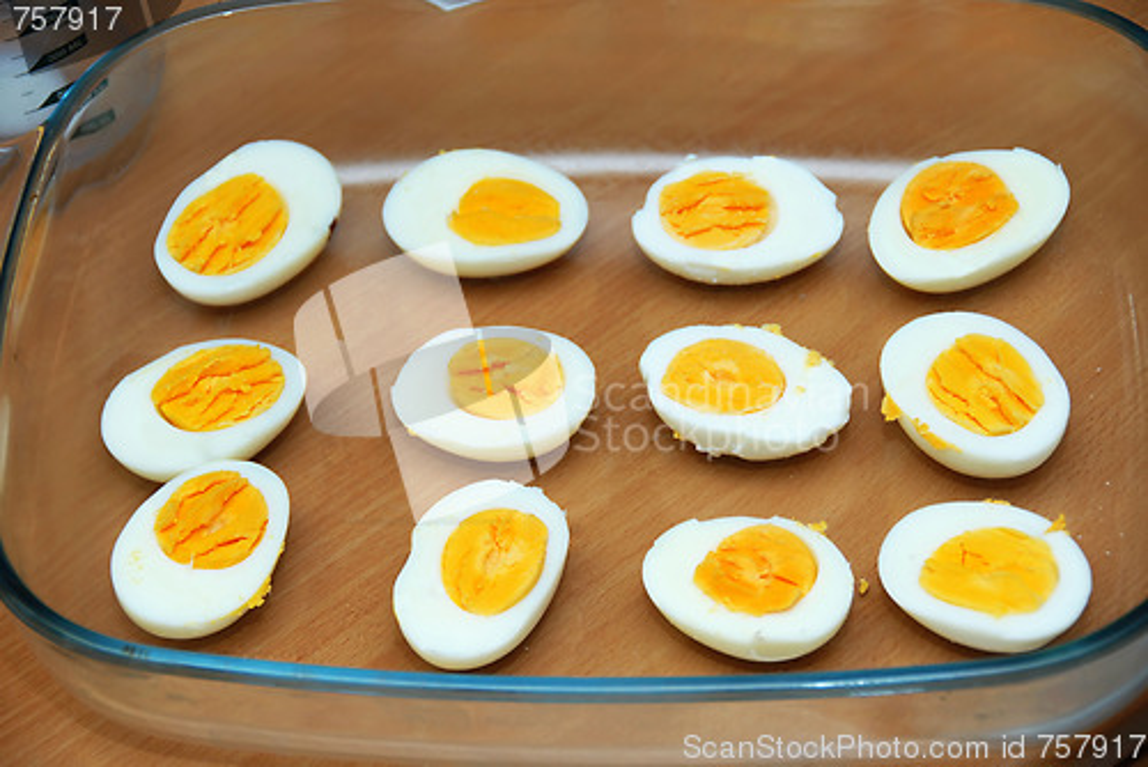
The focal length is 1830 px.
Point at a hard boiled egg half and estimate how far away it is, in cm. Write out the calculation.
Position in the image: (738, 219)
Endpoints: (632, 223), (841, 217)
Span in the image = sqrt((841 - 632)^2 + (223 - 217)^2) = 209 px
True span: about 5.5 cm
Distance = focal length * true span / span in the image = 1830 * 5.5 / 209 = 48.2 cm
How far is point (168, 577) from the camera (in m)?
0.416
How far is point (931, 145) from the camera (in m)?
0.502
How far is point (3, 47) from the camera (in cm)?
47.5
